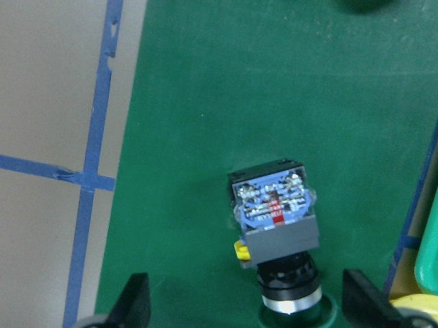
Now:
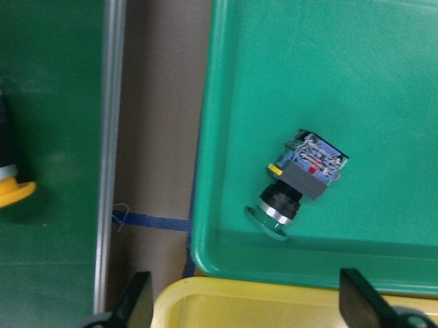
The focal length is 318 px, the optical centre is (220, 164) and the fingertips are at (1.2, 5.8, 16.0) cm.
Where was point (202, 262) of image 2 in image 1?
[427, 281]
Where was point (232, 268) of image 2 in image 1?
out of view
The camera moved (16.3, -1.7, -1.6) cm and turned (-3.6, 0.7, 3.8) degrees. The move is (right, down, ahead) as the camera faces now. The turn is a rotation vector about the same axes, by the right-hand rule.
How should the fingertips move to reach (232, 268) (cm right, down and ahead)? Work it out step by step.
Match in image 1: out of view, so can't triangulate
Depth ≈ 24.1 cm
Right of the camera = (x - centre x) · depth / focal length = (232 - 220) · 24.1 / 318 = 0.9 cm
Down from the camera = (y - centre y) · depth / focal length = (268 - 164) · 24.1 / 318 = 7.9 cm
Offset = (right, down, depth) - fingertips = (0.9, 7.9, 24.1) - (1.2, 5.8, 16.0) = (-0.3, 2.1, 8.1) cm
Between the fingers? no
